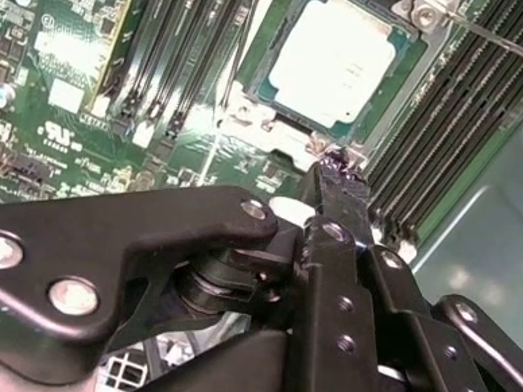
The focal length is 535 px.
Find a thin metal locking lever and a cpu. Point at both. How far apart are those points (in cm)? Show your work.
Thin metal locking lever: at (495, 41), depth ≈ 22.1 cm
Cpu: at (333, 56), depth ≈ 21.9 cm
Difference in the image plane ≈ 6.8 cm
Depth difference = 22.1 - 21.9 = 0.2 cm
Total distance = √(difference in the image plane² + depth difference²) = √(6.8² + 0.2²) = 6.8 cm
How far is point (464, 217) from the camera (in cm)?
25.8
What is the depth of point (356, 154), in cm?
24.9
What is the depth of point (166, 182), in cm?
25.8
